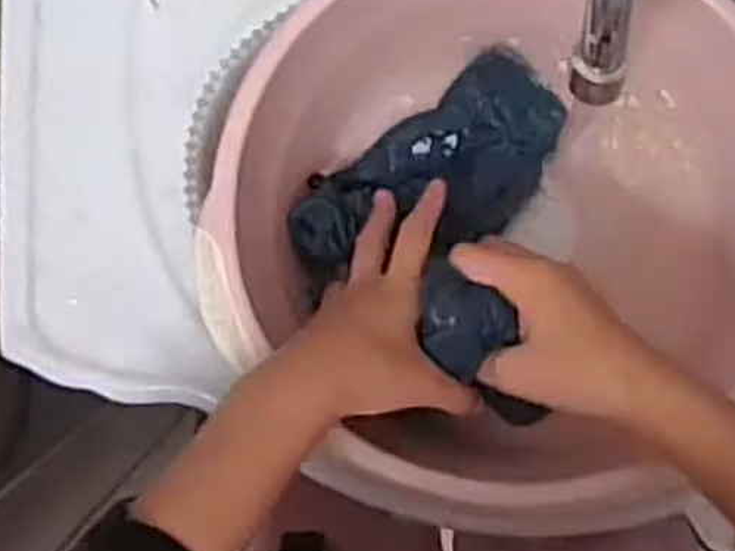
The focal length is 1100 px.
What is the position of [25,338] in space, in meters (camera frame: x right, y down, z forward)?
(-0.190, 0.035, 0.654)

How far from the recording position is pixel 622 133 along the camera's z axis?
690mm

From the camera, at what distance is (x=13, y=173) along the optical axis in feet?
2.134

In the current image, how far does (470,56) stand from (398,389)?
0.261 m

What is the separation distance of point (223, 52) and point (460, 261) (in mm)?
195

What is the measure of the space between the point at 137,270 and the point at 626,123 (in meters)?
0.311

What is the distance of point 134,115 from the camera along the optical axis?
64.9 centimetres

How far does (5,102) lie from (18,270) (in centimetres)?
9.5

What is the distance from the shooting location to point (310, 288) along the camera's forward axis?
676 mm

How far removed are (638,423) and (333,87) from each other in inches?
11.90

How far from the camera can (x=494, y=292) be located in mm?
545

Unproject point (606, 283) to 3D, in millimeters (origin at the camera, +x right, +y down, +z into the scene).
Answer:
(157, 5, 711)

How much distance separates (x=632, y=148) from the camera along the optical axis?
68.9cm

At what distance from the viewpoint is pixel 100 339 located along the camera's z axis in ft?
2.151

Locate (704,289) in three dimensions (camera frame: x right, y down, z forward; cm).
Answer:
(21.5, 0.9, 68.2)

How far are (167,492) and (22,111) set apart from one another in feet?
0.947

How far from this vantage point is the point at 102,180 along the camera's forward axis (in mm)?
654

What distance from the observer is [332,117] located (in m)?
0.692
